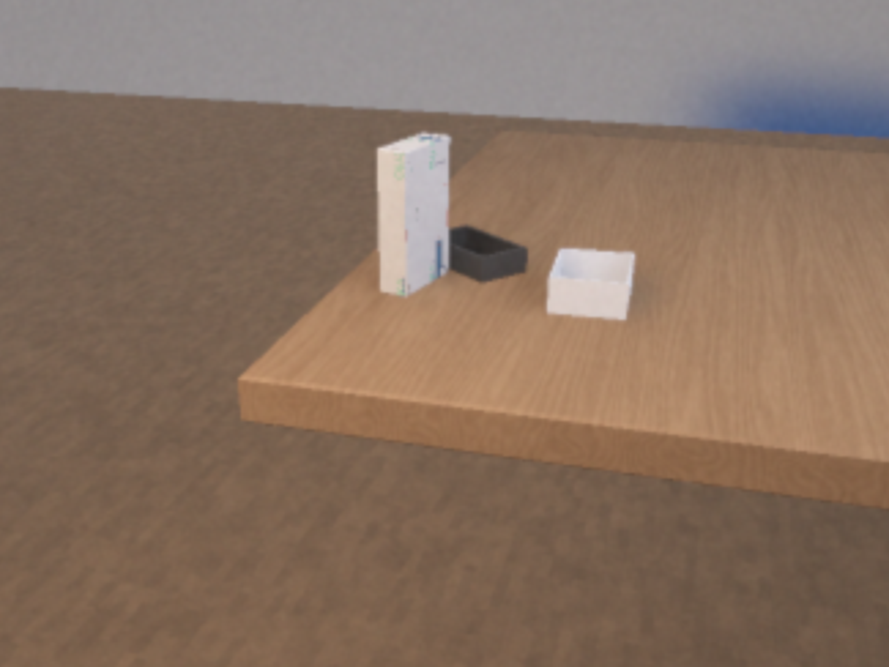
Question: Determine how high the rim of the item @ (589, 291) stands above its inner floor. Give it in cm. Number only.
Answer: 2.3

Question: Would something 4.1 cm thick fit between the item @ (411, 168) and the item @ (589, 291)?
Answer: yes

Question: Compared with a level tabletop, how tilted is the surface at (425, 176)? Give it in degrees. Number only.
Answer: 90

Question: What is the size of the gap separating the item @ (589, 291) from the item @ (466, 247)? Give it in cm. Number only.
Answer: 2.9

